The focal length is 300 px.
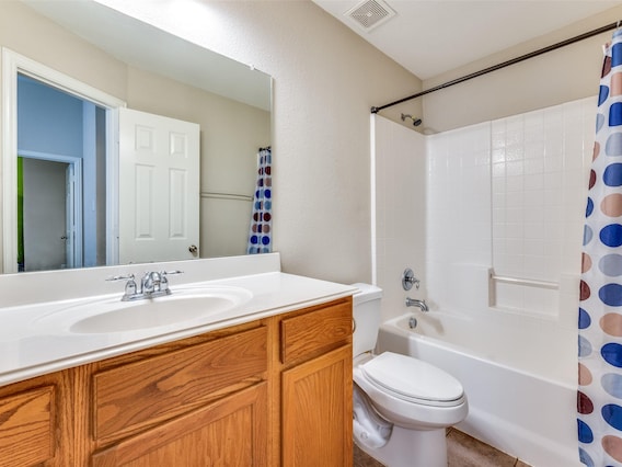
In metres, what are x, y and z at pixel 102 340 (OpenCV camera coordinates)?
(-0.41, 0.21, 0.59)

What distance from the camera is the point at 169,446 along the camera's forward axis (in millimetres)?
648

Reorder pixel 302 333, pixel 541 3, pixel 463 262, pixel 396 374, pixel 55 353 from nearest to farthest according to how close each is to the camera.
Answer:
pixel 55 353, pixel 302 333, pixel 396 374, pixel 541 3, pixel 463 262

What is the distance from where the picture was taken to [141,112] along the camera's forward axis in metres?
1.10

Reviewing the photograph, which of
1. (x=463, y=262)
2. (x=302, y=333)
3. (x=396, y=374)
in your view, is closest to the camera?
(x=302, y=333)

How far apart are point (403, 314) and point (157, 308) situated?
1679mm

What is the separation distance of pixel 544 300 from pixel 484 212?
673 millimetres

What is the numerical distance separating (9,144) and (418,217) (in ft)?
7.39

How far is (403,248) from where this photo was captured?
7.13ft

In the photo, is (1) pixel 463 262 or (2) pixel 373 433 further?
(1) pixel 463 262

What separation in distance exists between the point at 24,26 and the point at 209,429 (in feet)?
4.03

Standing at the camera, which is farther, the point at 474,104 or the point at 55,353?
the point at 474,104

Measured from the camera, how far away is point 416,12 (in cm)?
169

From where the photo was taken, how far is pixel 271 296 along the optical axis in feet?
3.07

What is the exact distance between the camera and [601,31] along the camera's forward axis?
117 centimetres

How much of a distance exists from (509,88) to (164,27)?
2.15 meters

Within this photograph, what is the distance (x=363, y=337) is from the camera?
1487 mm

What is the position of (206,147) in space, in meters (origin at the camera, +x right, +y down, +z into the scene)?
(-0.43, -0.36, 1.26)

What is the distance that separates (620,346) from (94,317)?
182cm

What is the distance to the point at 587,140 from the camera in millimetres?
1730

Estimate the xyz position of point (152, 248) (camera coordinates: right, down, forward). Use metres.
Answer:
(-0.58, 0.05, 1.11)

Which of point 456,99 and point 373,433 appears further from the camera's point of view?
point 456,99

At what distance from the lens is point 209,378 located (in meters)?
0.70
